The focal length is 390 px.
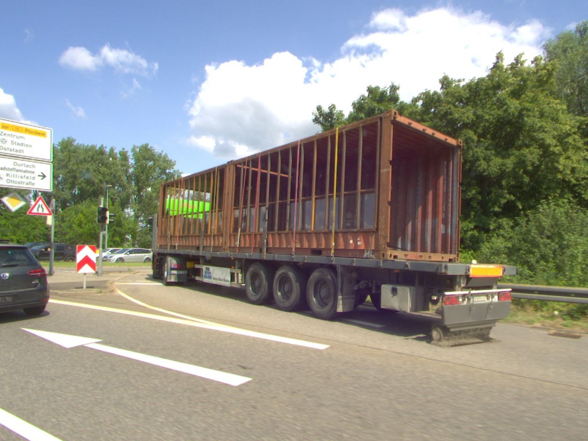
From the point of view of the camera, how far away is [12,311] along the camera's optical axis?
7.11 m

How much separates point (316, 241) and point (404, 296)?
8.57ft

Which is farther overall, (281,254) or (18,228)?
(18,228)

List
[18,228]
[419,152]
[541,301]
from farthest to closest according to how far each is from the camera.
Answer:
1. [18,228]
2. [419,152]
3. [541,301]

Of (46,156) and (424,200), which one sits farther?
(46,156)

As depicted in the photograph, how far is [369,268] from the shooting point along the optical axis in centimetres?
709

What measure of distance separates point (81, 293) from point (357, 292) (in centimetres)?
782

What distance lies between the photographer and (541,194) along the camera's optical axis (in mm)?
19172

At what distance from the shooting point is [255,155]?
414 inches

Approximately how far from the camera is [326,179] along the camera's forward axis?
11.7 metres

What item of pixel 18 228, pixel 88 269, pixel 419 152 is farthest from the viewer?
pixel 18 228

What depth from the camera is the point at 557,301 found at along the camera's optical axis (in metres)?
7.57

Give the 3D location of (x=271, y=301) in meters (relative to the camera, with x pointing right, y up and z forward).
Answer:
(-0.53, -1.92, 9.62)

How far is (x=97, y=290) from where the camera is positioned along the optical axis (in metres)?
11.2

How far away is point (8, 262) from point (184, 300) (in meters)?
4.05

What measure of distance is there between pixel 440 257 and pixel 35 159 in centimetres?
1622

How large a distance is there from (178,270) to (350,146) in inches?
322

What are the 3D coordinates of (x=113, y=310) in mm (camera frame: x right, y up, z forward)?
(-3790, -1842, 8530)

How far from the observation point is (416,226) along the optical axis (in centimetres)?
901

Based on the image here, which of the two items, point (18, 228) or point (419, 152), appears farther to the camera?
point (18, 228)

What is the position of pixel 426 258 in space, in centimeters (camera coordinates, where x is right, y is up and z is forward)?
(250, -68, 707)

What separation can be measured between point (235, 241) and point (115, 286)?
16.4ft

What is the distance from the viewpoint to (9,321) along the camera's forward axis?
7.39 m
